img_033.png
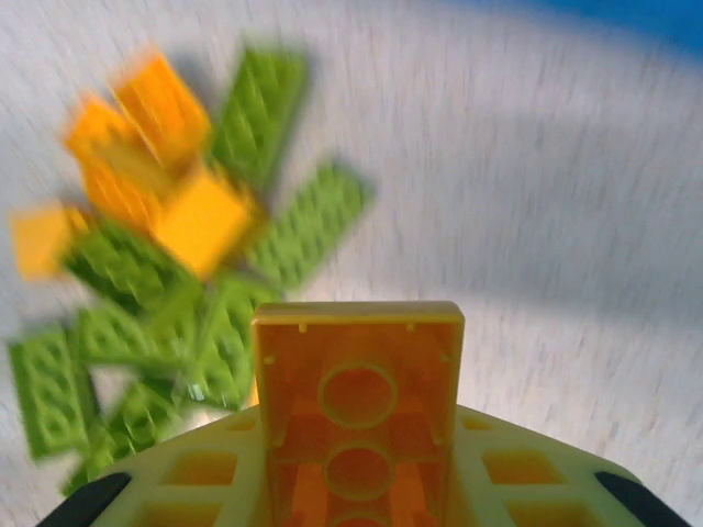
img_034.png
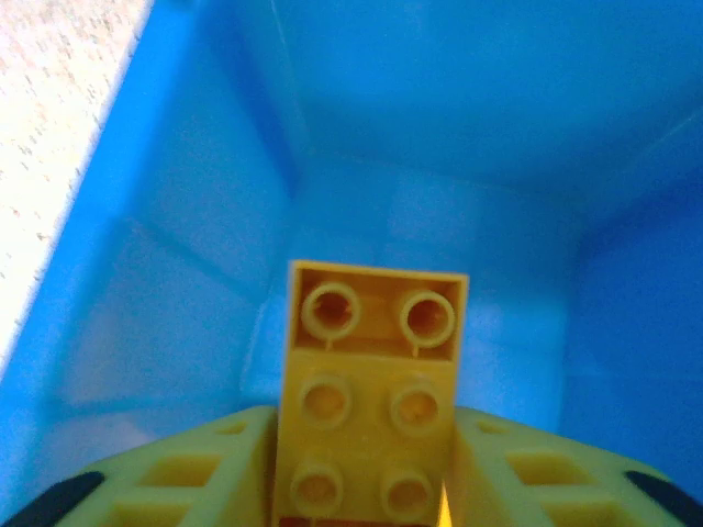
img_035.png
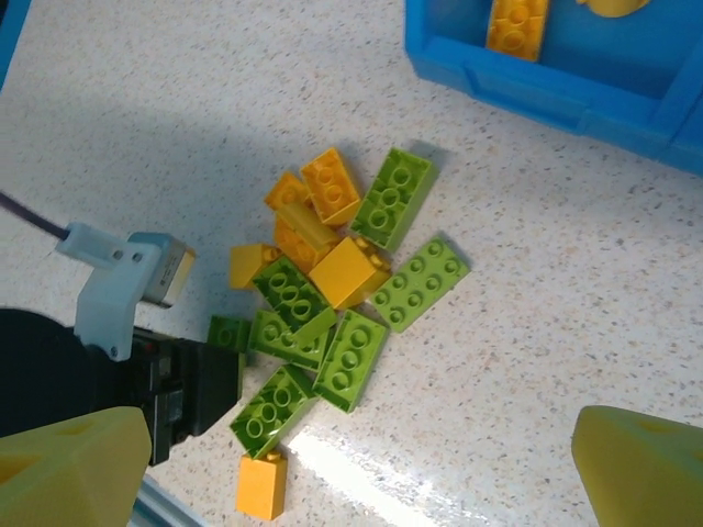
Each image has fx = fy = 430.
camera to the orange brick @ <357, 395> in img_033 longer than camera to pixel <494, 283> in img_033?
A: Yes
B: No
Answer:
B
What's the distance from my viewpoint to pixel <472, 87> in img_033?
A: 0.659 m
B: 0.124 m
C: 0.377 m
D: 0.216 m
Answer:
D
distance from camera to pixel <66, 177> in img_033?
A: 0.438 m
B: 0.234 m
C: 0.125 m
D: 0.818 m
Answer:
B
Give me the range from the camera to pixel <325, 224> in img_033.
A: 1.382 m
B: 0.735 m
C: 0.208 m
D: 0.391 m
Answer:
C
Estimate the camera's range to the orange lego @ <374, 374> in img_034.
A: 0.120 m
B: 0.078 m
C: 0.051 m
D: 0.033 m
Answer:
B
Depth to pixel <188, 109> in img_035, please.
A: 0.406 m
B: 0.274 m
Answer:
A
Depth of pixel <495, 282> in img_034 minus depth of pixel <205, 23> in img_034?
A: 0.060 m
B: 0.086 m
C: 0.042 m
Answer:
B
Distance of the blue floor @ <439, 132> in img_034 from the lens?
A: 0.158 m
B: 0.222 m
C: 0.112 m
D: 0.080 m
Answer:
A
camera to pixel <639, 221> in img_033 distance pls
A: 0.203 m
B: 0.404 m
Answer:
A
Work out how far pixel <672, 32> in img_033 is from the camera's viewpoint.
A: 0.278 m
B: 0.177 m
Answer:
B
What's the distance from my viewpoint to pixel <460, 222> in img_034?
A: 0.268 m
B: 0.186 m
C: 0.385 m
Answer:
B
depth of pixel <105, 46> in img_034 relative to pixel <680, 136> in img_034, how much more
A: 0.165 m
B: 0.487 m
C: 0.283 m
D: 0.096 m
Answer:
D
